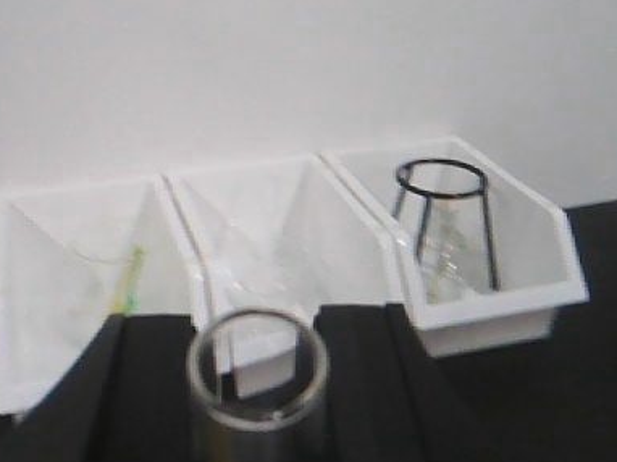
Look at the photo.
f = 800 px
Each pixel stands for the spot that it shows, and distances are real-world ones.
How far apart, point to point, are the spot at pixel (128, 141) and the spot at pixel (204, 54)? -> 109 mm
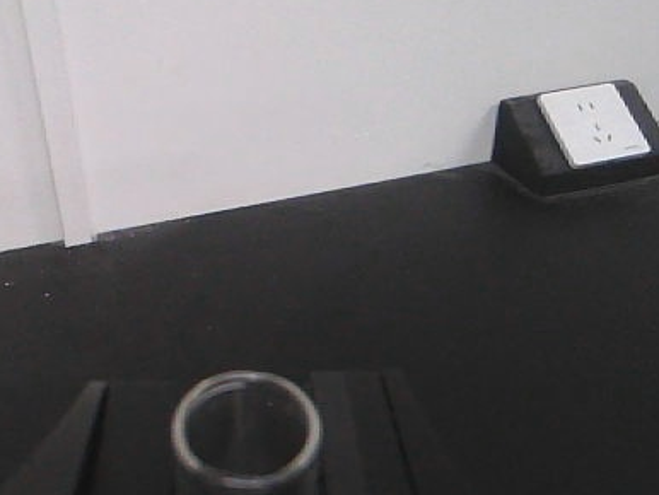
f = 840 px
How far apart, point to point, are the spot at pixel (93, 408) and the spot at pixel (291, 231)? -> 676 mm
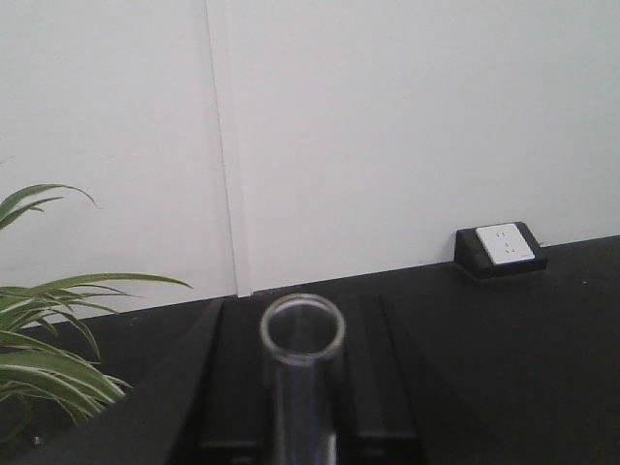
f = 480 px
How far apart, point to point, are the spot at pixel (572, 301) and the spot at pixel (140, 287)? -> 743 mm
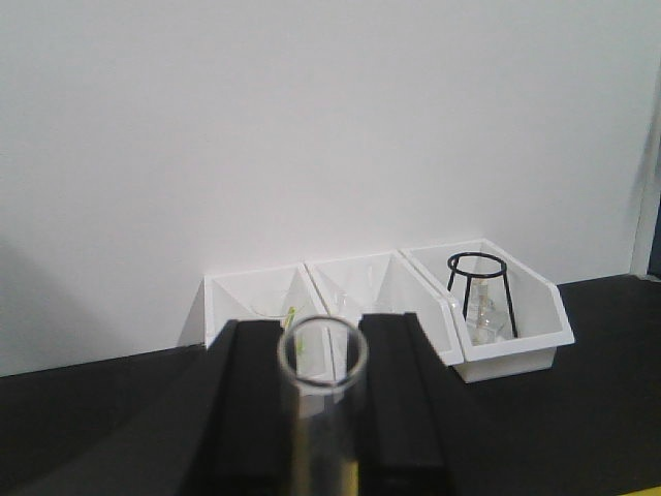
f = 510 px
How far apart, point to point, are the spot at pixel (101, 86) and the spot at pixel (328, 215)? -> 362 mm
